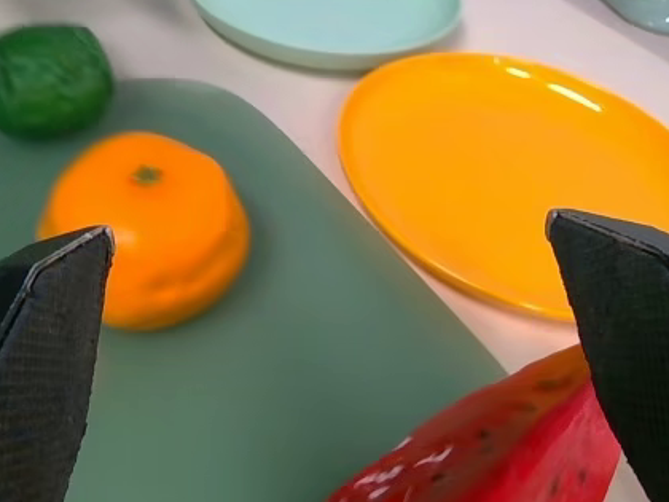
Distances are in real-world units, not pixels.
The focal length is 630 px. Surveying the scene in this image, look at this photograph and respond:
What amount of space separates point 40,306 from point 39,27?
0.259 meters

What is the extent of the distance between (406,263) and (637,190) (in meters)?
0.146

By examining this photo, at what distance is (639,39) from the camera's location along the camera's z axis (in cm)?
50.1

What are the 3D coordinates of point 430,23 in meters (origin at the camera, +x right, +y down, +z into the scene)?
(0.068, -0.162, 0.444)

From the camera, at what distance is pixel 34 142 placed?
0.295 m

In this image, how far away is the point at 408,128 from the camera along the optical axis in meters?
0.357

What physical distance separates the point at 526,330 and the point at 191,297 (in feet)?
0.469

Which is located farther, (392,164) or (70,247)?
(392,164)

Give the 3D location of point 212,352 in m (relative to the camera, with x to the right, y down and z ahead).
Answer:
(-0.046, 0.038, 0.237)

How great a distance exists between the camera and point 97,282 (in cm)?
9.0

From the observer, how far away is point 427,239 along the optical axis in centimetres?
29.7

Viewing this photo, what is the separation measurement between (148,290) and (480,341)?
13.7cm

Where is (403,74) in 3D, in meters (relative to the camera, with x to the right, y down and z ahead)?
(0.041, -0.106, 0.375)

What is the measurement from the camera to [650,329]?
0.262 ft

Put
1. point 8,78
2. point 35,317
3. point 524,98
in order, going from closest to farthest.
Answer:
1. point 35,317
2. point 8,78
3. point 524,98

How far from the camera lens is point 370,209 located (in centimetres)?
29.8

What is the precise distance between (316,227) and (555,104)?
0.610ft

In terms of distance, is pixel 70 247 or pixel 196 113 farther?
pixel 196 113

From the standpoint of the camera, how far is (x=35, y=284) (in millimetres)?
69

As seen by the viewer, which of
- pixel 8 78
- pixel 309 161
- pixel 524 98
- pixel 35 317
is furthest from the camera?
pixel 524 98

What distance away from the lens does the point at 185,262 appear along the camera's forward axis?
208 millimetres

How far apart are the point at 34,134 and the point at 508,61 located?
28.1 centimetres

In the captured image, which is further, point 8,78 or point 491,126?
point 491,126
